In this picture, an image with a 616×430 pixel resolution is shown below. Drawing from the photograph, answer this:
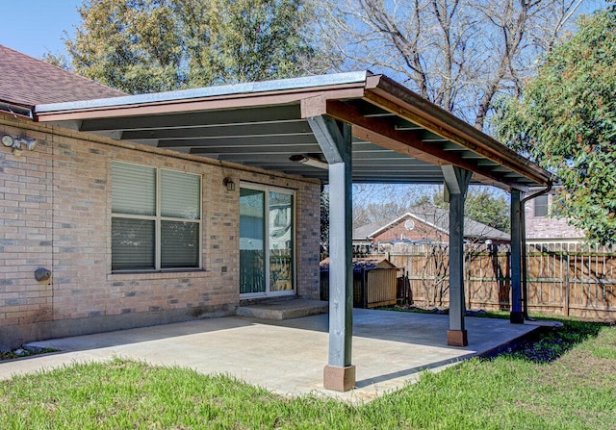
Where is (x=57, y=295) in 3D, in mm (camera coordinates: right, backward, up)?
(-3310, -7324, -1067)

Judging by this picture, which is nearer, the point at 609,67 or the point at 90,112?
the point at 90,112

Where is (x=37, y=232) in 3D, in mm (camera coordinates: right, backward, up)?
(-3466, -7098, -222)

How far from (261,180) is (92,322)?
443 cm

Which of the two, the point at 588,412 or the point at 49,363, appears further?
the point at 49,363

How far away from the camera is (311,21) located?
72.8 feet

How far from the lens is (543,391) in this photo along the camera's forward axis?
18.3 ft

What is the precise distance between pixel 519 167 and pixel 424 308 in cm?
734

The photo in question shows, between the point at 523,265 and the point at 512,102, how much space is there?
4.05 m

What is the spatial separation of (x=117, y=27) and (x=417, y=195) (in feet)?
63.6

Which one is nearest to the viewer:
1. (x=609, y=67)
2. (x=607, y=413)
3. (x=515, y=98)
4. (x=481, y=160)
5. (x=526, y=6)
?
(x=607, y=413)

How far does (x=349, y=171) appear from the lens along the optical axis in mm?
5242

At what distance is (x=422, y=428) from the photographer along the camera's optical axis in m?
4.24

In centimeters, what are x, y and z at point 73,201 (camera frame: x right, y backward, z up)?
(-320, -758, 18)

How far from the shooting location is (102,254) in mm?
7934

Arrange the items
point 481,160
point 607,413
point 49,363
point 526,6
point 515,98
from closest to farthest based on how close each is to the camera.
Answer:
point 607,413, point 49,363, point 481,160, point 515,98, point 526,6

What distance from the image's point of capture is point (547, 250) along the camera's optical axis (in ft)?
45.3

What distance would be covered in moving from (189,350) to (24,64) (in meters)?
5.71

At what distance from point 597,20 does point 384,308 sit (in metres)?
8.00

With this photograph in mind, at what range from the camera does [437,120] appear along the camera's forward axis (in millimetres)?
5629

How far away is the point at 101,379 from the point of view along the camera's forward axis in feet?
17.3

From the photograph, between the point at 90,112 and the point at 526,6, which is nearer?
the point at 90,112

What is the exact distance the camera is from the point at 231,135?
708 cm
